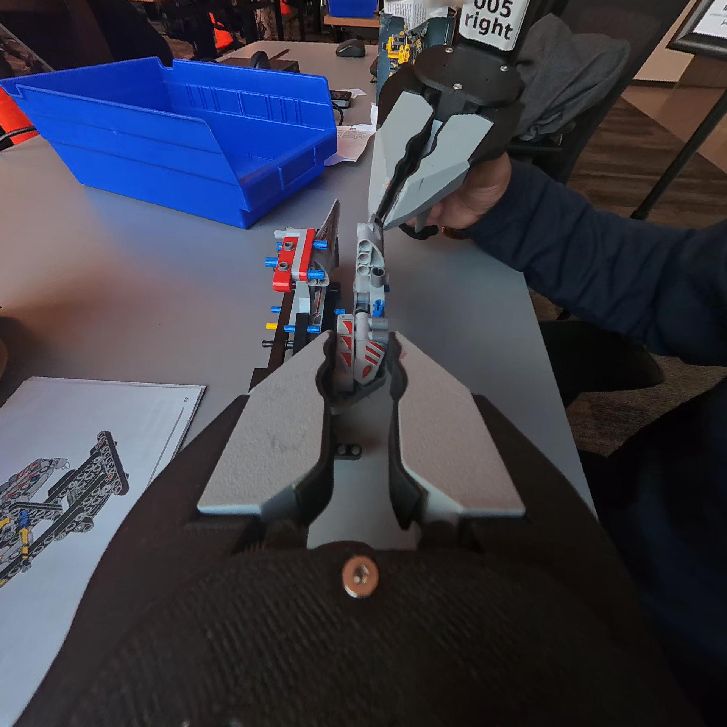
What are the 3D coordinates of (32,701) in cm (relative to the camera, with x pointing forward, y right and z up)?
(4.1, -4.4, -4.5)

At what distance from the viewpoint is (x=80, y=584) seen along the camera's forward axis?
14.4 centimetres

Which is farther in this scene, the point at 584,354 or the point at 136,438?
the point at 584,354

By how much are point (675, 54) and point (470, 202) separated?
19.193ft

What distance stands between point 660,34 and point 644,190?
221.7cm

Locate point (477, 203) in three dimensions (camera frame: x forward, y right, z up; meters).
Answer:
(0.258, 0.096, 0.136)

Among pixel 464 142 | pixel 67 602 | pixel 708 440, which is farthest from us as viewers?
pixel 708 440

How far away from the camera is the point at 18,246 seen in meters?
0.316

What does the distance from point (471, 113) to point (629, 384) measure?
1.011ft

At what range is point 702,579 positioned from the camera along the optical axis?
0.188 m

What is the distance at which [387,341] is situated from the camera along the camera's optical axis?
138 mm

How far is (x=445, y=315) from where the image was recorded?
267mm

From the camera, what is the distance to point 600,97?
2.137 ft

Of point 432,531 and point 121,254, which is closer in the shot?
point 432,531

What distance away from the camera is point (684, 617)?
0.631 ft

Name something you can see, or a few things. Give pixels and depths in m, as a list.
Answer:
- grey-red-black brick model (364, 346): 0.135 m
- open white instruction booklet (78, 452): 0.185 m

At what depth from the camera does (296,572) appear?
0.050 meters

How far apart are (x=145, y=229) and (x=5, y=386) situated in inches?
8.29
